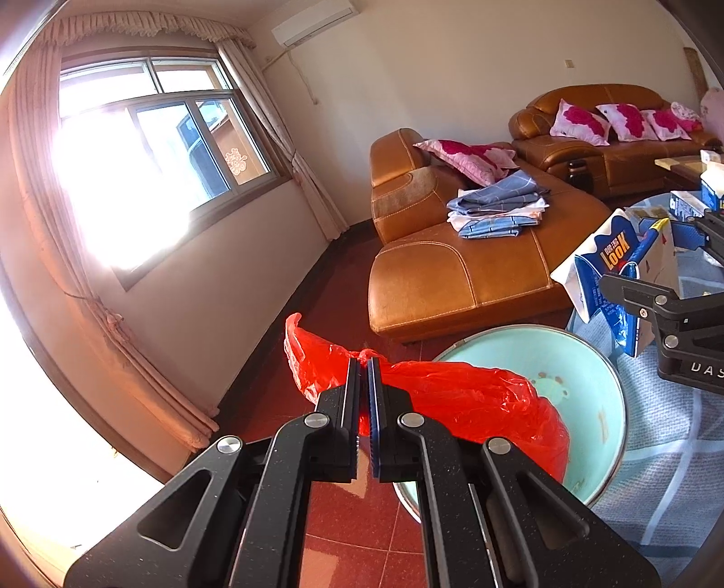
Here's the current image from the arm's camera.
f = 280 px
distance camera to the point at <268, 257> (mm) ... 1904
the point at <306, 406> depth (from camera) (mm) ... 1192
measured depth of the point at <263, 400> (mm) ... 1325
